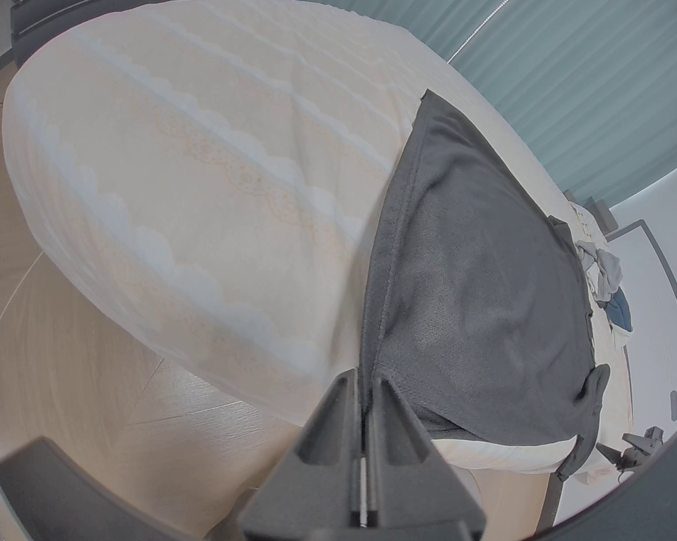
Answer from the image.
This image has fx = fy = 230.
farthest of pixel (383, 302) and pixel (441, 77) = pixel (441, 77)
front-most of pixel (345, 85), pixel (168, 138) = pixel (168, 138)
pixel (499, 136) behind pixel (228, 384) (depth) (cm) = 40.8
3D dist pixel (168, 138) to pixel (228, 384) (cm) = 13.7
